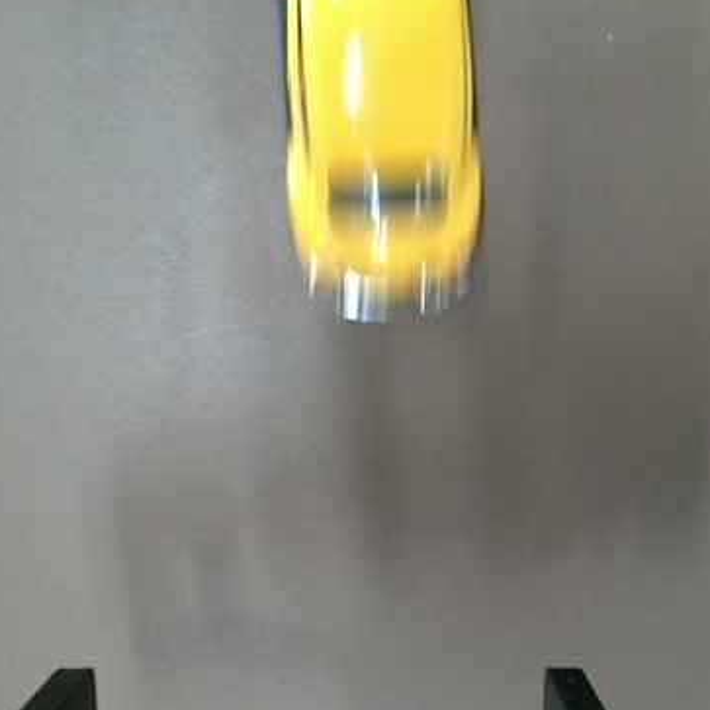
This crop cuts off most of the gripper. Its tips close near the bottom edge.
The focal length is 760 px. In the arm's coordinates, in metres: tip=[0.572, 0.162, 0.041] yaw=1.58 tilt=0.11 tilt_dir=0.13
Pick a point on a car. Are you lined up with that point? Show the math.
Car: pixel (378, 132)
Going straight down, the gripper lands at: (330, 587)
Error right in the picture ≈ 0.014 m
Error up in the picture ≈ 0.117 m
Picture right, in the arm's axes = (cos(yaw), sin(yaw)) = (cos(1.58), sin(1.58)) = (-0.009, 1.000)
Picture up, in the arm's axes = (-sin(yaw), cos(yaw)) = (-1.000, -0.009)
Move = error right * picture right + error up * picture up = 0.014 * (-0.009, 1.000) + 0.117 * (-1.000, -0.009) = (-0.117, 0.013) m
Goal = tip + move = (0.572, 0.162) + (-0.117, 0.013) = (0.455, 0.175) m
Length of the move = sqrt((-0.117)^2 + 0.013^2) = 0.118 m
Lined up (within 0.02 m)? 0.118 >= 0.02, so no
